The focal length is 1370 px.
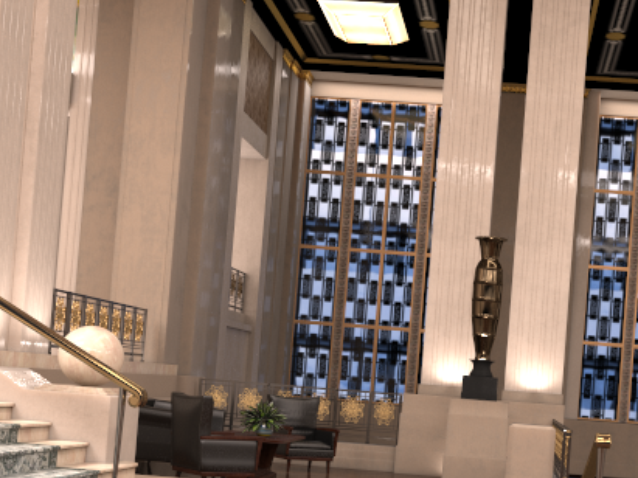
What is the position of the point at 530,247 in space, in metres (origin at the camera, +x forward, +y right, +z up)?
(16.57, 2.57, -0.10)

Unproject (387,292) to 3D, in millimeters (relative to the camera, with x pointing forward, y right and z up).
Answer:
(24139, 1210, -947)

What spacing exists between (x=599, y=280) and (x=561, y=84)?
25.1ft

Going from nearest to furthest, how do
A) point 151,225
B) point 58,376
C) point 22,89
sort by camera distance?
1. point 22,89
2. point 58,376
3. point 151,225

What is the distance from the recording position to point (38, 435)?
33.6 feet

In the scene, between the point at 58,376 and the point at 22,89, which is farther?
the point at 58,376

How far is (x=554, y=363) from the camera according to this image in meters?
16.4

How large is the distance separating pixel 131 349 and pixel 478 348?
12.9ft

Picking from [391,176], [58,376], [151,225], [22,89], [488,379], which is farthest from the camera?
[391,176]

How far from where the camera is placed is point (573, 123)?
16654 mm

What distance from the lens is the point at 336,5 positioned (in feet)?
65.5

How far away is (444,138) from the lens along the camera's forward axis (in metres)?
16.9

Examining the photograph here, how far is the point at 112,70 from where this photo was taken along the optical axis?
57.5ft

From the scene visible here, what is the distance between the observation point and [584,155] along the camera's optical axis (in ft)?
76.6

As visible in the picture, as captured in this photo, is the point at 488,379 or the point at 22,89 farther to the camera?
the point at 488,379

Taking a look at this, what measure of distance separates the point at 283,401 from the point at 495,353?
8.20 m

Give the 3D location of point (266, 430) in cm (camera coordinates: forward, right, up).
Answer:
(1371, -53, -192)

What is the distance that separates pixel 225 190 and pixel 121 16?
2798mm

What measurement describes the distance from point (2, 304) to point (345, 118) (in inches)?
594

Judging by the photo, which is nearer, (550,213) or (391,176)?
(550,213)

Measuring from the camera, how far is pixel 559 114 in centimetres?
1669

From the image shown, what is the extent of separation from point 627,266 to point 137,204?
10326 mm

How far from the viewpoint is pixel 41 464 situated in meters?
9.46
